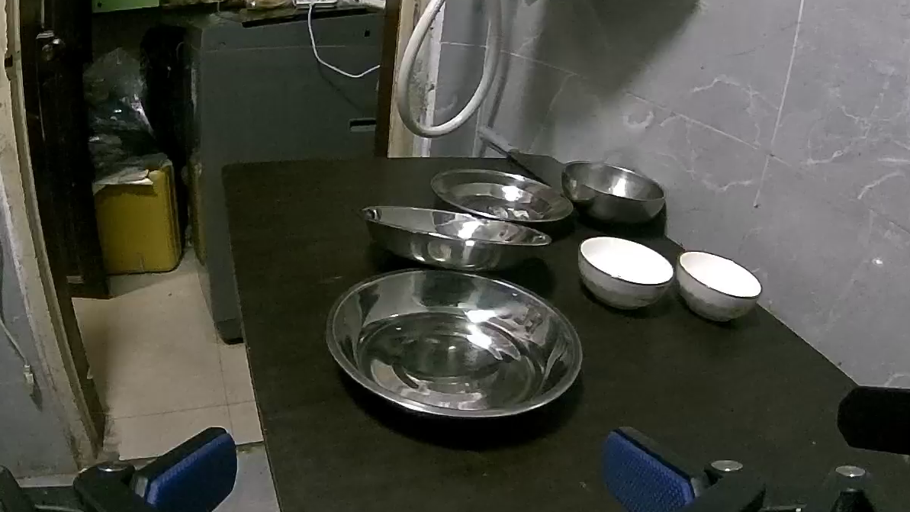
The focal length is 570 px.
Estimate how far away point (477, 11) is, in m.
0.930
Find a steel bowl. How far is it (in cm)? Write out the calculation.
Location: (441, 342)
Endpoints: (326, 331), (581, 357)
Apparent size = √((581 - 326)² + (357 - 331)²) = 256 px
True size ≈ 16.4 cm
Depth = focal length · true size / apparent size = 570 · 16.4 / 256 = 36.5 cm
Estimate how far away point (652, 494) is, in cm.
11.0
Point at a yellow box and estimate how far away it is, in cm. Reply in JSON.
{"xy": [136, 215], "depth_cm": 169.2}
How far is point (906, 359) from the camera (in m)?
0.364
